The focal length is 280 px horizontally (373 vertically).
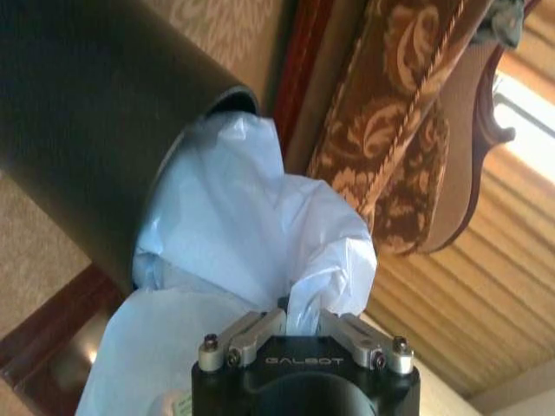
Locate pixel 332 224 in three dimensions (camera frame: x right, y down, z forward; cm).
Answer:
(3.7, 0.7, 20.5)

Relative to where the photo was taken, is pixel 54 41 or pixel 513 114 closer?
pixel 54 41

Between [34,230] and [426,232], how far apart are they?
5.376 feet

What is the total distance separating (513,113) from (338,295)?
7.429ft

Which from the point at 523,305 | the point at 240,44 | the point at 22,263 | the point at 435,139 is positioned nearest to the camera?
the point at 22,263

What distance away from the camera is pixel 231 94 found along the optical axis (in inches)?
10.39

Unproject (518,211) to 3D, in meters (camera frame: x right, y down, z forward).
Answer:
(1.705, -0.004, 2.021)

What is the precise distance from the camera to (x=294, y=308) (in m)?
0.171

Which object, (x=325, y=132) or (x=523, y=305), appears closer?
(x=325, y=132)

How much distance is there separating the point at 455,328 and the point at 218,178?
312.5 cm

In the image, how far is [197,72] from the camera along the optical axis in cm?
25.7

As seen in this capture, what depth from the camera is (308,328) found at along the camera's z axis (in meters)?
0.170

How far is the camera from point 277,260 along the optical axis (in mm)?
204

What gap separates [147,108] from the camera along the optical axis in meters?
0.233

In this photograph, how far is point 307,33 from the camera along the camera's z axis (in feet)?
2.437

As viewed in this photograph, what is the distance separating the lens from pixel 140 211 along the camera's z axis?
0.222m

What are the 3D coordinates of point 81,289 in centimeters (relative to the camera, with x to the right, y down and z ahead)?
(-40.5, 11.6, 56.9)

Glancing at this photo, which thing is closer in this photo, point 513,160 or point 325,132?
point 325,132

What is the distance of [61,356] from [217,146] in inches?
19.96

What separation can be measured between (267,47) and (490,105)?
1.228 m

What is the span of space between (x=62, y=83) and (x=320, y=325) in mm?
266

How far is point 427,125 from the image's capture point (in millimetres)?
1235

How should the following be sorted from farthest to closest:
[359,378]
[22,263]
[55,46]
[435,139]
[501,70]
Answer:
[501,70] > [435,139] > [22,263] > [55,46] > [359,378]
